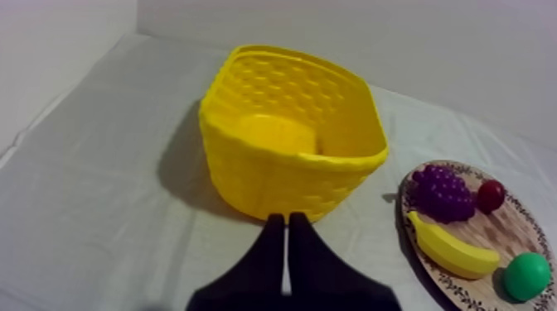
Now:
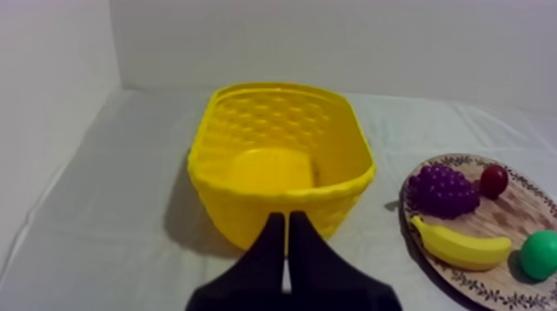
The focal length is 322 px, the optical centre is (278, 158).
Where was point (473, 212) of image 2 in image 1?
[466, 222]
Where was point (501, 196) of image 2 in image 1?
[495, 213]
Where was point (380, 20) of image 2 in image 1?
[408, 18]
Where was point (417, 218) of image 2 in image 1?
[414, 213]
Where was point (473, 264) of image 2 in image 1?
[461, 269]
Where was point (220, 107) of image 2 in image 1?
[238, 63]
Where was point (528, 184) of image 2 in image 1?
[521, 207]
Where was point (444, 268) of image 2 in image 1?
[433, 268]
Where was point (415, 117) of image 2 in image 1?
[423, 119]
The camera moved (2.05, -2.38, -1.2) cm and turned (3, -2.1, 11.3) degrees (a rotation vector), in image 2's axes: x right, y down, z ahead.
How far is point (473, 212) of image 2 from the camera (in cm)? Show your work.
Same point in image 1: (466, 222)
Lens distortion: too large to triangulate
Depth by eye ≈ 41.8 cm
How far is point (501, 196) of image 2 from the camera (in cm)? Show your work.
Same point in image 1: (495, 213)
Lens distortion: too large to triangulate
Depth by eye ≈ 44.7 cm
